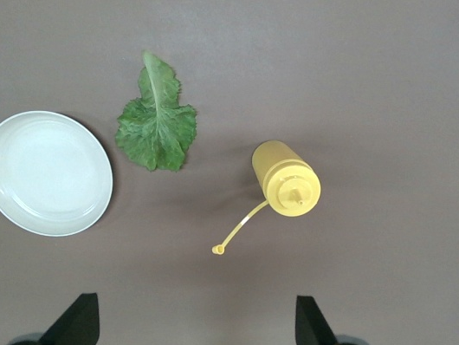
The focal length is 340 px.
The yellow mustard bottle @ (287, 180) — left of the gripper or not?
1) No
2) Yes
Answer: 1
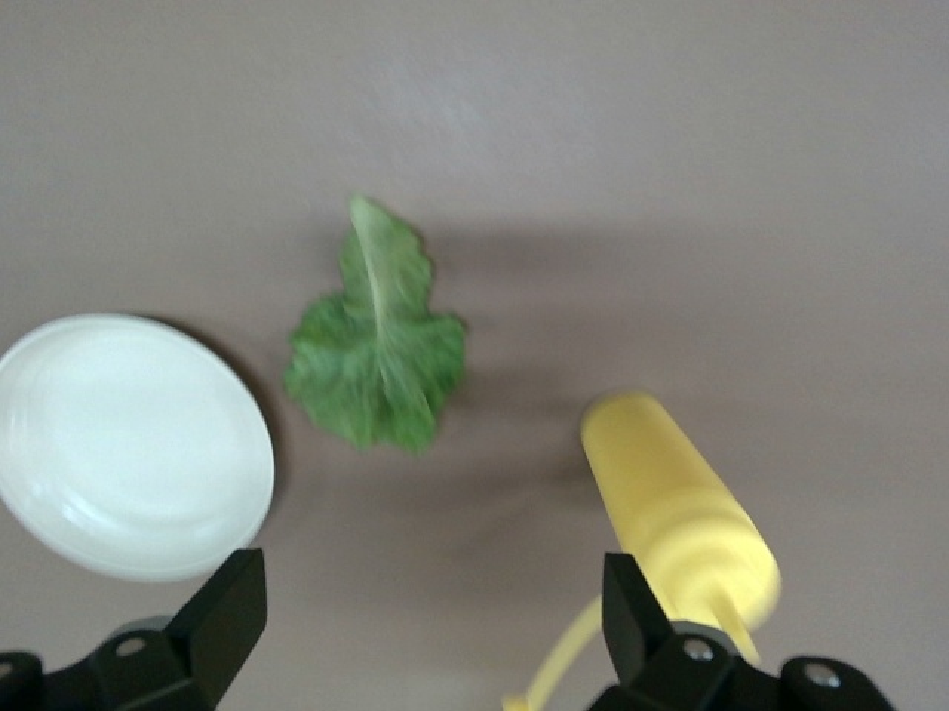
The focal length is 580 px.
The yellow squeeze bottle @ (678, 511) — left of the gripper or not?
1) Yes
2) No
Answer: 2
